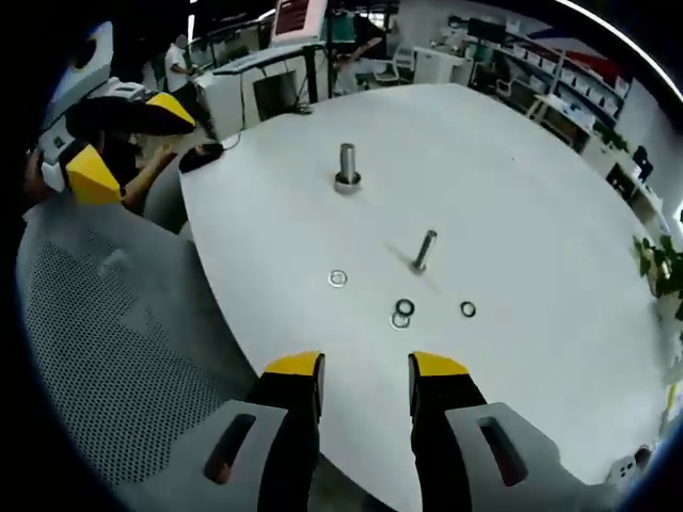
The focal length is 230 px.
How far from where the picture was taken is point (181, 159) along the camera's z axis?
0.347 meters

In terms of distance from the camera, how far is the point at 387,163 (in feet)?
1.114

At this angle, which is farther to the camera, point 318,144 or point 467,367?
point 318,144

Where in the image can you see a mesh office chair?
[97, 330]

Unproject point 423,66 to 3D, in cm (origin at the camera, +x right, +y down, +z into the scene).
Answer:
(94.7, -268.1, 227.9)

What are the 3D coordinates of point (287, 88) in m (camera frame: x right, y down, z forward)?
(-0.663, -1.597, 1.656)

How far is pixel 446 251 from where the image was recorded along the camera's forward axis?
247mm

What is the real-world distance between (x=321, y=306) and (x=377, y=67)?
2467mm

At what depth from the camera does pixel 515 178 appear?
34.0 cm

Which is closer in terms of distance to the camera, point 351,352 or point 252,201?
point 351,352

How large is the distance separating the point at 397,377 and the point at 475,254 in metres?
0.166

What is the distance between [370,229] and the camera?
0.263 meters

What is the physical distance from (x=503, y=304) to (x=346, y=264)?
0.596ft

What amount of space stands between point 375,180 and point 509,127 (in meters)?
0.583

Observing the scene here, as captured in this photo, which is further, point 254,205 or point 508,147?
point 508,147

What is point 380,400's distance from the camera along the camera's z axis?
16.3 centimetres

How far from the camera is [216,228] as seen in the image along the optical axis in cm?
26.8

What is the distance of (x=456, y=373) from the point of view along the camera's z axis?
3.02 inches
